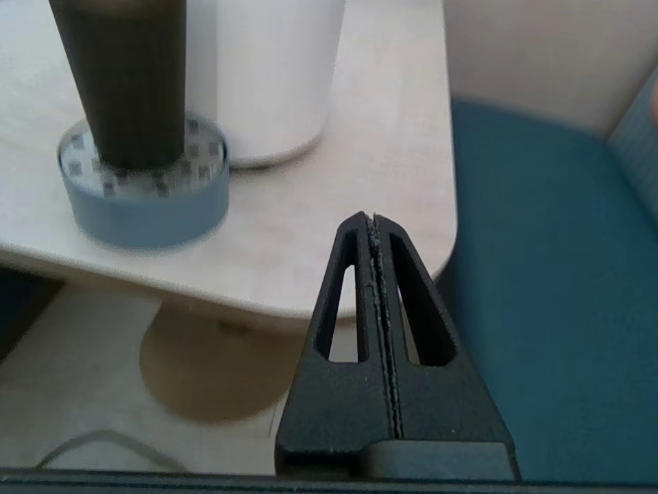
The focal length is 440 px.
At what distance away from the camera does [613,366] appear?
0.714m

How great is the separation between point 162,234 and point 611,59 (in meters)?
1.393

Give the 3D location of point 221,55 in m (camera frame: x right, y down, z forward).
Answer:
(-0.082, -0.146, 0.335)

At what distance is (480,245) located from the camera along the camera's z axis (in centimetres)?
87.9

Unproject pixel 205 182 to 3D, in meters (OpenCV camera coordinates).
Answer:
(-0.089, -0.047, 0.320)

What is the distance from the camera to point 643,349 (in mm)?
753

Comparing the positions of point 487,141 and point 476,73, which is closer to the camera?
point 487,141

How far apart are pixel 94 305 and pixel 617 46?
1581mm

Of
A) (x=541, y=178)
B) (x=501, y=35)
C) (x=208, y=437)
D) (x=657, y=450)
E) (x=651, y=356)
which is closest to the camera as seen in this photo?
(x=657, y=450)

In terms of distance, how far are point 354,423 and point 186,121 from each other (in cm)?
35.2

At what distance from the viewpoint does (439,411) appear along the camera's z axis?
0.074 meters

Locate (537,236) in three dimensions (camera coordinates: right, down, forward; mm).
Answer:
(440, -23, 929)

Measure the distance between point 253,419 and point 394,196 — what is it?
0.769 metres

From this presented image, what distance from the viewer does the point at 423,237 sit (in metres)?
0.393

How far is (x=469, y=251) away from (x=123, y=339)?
0.854 meters

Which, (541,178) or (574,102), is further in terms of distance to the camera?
(574,102)

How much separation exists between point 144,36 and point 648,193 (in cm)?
131.9

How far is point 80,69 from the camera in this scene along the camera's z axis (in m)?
0.265

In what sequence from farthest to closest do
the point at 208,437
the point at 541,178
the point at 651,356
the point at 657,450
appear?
the point at 541,178 → the point at 208,437 → the point at 651,356 → the point at 657,450

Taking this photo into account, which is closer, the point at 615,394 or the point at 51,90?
the point at 51,90

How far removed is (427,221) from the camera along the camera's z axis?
411 millimetres

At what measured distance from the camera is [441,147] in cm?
51.2

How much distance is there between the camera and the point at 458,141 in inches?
45.95
